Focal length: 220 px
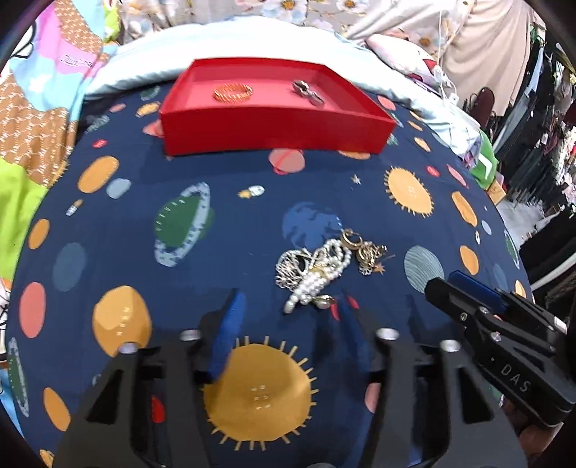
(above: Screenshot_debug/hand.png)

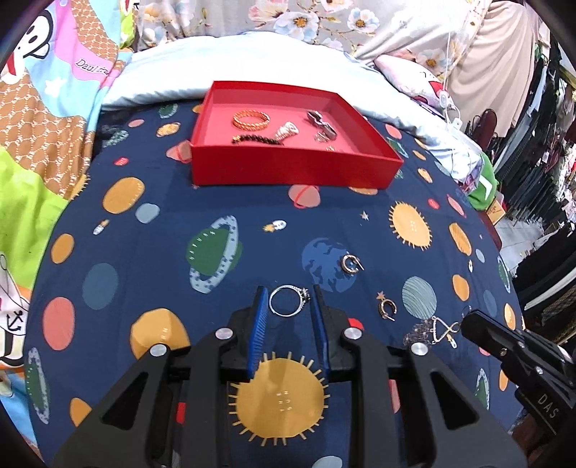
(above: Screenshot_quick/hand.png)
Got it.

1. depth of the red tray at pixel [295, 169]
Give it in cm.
22.4 cm
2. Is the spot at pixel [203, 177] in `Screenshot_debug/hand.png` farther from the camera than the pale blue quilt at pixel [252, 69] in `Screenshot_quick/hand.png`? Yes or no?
No
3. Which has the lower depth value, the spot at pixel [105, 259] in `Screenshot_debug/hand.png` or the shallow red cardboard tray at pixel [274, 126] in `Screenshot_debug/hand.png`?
The spot at pixel [105, 259] in `Screenshot_debug/hand.png`
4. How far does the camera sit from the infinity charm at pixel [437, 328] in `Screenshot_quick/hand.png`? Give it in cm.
17.1 cm
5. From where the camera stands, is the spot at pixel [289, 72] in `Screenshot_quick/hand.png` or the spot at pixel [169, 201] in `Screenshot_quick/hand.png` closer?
The spot at pixel [169, 201] in `Screenshot_quick/hand.png`
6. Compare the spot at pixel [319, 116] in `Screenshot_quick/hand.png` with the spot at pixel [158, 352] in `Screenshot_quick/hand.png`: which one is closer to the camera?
The spot at pixel [158, 352] in `Screenshot_quick/hand.png`
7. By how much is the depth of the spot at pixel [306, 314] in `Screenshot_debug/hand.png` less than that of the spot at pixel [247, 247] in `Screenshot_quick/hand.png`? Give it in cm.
5.6 cm
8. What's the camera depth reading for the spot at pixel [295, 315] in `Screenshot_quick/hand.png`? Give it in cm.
16.0 cm
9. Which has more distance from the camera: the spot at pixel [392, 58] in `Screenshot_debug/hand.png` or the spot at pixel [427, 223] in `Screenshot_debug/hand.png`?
The spot at pixel [392, 58] in `Screenshot_debug/hand.png`
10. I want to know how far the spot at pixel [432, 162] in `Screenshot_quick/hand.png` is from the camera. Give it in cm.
40.1 cm
